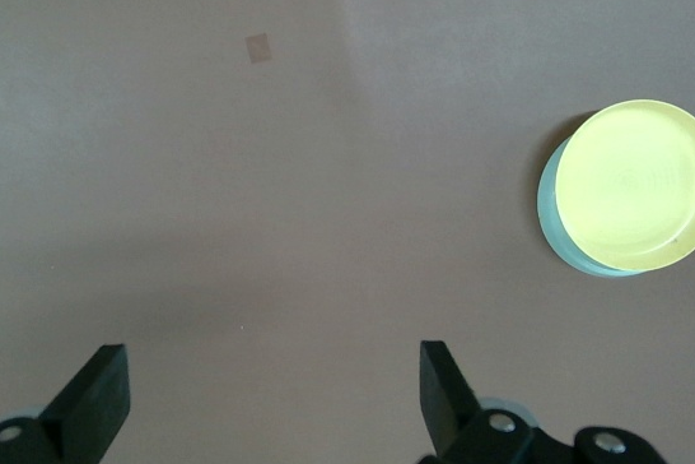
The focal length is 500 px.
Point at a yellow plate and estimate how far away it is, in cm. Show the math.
Pixel: (631, 184)
Edges: (632, 101), (632, 269)
Apparent span = 269 - 101 = 168 px
True span ≈ 18.6 cm
Depth = focal length · true span / apparent span = 500 · 18.6 / 168 = 55.4 cm
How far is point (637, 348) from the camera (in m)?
0.574
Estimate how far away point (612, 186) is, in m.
0.548
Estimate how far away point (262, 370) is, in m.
0.575
